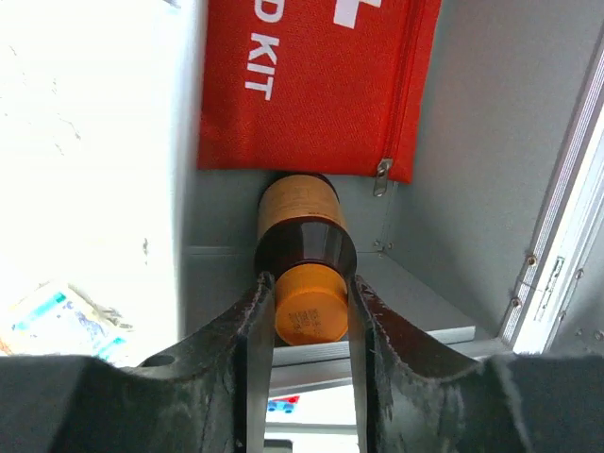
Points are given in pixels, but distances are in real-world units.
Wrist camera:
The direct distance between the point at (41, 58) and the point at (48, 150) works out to 6 cm.
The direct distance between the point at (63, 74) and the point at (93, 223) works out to 11 cm.
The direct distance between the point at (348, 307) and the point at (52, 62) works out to 26 cm.
